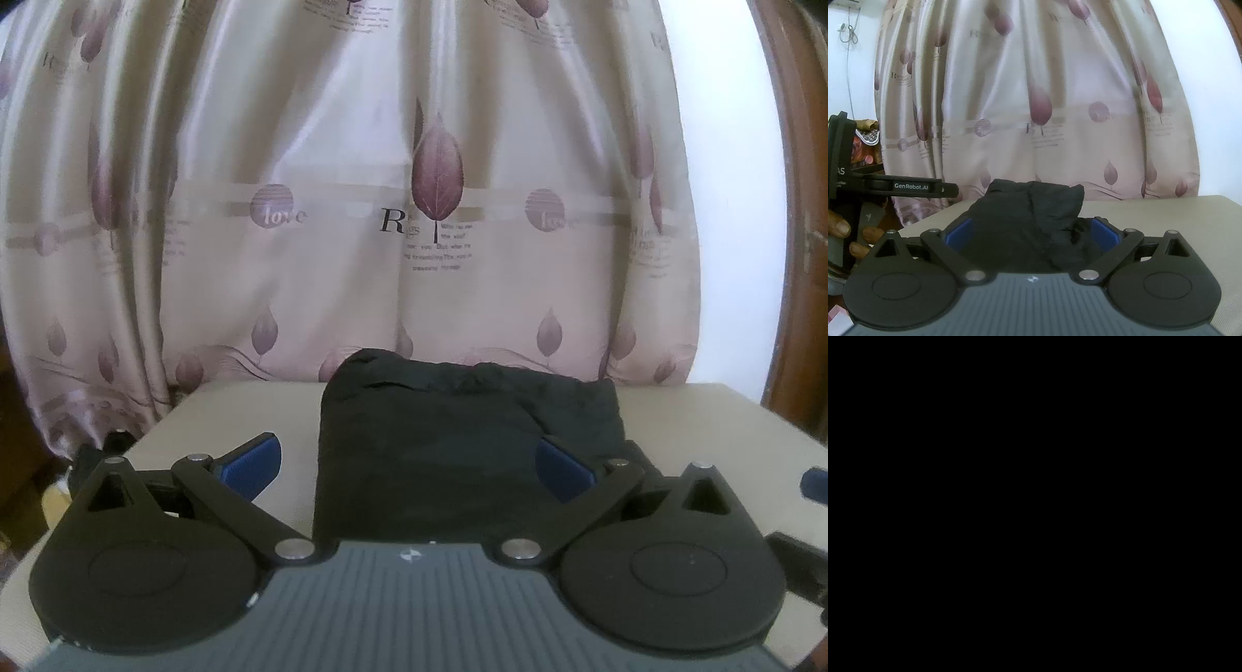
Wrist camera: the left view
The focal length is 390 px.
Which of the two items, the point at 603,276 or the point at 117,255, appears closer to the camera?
the point at 117,255

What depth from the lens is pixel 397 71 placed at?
526mm

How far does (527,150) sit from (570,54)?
0.244 metres

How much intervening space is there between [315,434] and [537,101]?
66.0 centimetres

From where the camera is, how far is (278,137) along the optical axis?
55.2 centimetres

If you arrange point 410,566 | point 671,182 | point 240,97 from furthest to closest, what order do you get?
1. point 671,182
2. point 240,97
3. point 410,566

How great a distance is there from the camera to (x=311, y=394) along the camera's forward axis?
2.082 ft

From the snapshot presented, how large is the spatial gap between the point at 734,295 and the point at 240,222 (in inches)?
42.87

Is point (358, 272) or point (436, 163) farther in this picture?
point (358, 272)

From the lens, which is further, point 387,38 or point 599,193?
point 599,193

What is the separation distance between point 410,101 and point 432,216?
0.204m

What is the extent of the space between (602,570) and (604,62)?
0.795 m

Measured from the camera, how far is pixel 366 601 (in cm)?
4.8

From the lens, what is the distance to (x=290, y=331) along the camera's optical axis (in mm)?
667

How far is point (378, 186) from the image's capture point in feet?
1.968

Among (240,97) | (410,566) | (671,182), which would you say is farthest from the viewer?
(671,182)

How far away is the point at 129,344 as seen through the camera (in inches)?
22.24

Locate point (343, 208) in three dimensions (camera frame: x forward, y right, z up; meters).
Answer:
(0.608, -0.113, 0.230)

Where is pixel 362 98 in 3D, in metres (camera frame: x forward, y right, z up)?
(0.549, -0.082, 0.417)

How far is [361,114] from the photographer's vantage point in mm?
558

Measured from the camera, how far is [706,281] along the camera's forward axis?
0.678 meters

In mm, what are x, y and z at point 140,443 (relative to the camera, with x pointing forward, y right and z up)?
(435, -385, -139)

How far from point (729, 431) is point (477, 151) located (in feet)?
2.186
